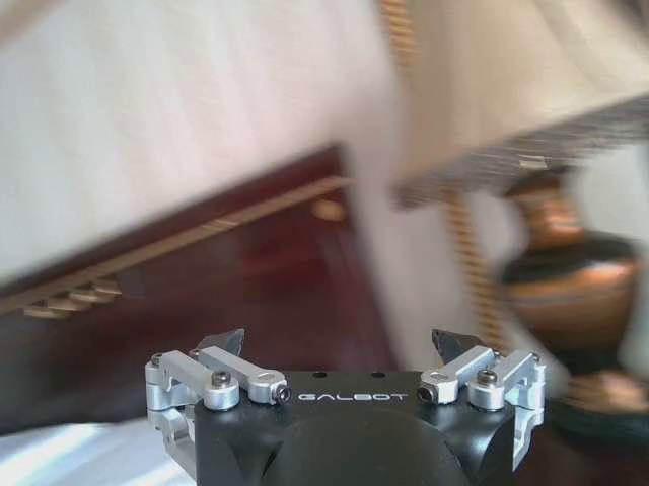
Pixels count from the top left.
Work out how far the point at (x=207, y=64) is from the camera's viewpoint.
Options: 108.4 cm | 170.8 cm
108.4 cm
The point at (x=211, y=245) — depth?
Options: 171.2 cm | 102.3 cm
102.3 cm
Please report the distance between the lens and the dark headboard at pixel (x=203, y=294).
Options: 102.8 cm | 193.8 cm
102.8 cm
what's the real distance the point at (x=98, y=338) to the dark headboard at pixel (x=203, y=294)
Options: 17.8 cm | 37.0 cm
37.0 cm
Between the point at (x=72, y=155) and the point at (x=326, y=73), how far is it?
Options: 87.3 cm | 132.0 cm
87.3 cm
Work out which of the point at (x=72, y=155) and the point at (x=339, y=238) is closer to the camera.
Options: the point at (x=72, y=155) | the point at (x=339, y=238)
the point at (x=339, y=238)
